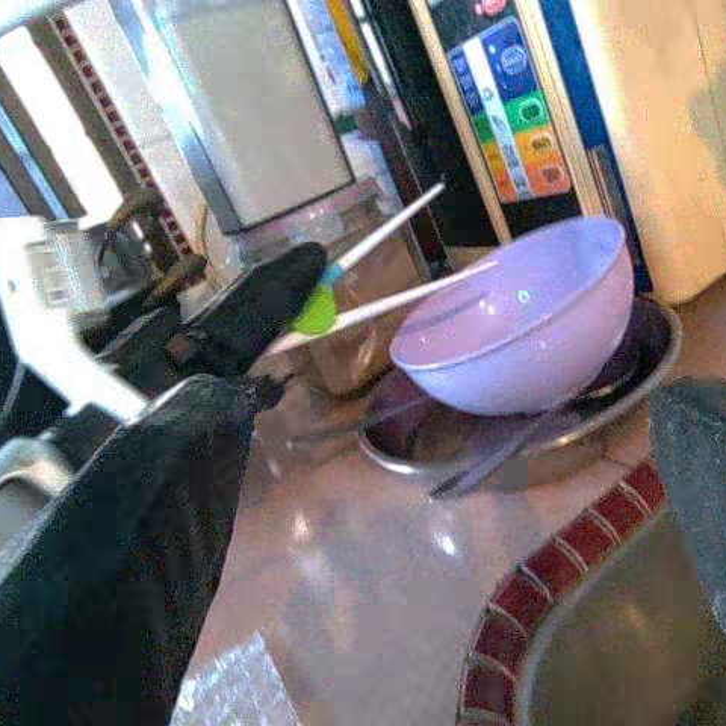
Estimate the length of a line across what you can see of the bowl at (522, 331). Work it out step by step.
True size ≈ 12.3 cm
Endpoints: (430, 396), (630, 256)
Size in the image = √((630 - 430)² + (396 - 256)²) = 244 px
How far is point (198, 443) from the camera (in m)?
0.076
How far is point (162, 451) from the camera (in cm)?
7.2
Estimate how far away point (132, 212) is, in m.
0.618
